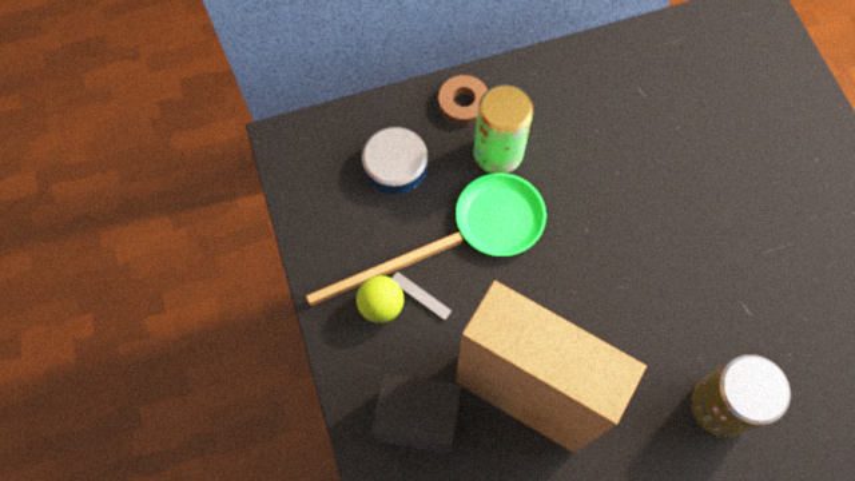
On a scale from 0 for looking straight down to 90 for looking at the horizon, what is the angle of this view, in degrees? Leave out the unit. 21
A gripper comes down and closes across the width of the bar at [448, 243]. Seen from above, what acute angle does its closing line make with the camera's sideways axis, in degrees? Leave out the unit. 67
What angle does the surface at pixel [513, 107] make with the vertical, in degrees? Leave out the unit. 90
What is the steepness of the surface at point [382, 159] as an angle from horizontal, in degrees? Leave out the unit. 0
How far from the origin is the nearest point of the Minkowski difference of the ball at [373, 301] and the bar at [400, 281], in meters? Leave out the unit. 0.011
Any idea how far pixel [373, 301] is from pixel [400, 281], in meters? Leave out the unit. 0.070
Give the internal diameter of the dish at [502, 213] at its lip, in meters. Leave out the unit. 0.110
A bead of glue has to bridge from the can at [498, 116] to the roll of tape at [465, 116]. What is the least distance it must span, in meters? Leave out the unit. 0.022
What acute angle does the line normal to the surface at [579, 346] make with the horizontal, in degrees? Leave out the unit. 90
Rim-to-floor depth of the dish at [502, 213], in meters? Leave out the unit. 0.013
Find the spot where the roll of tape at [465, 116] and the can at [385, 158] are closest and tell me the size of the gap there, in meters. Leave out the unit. 0.057
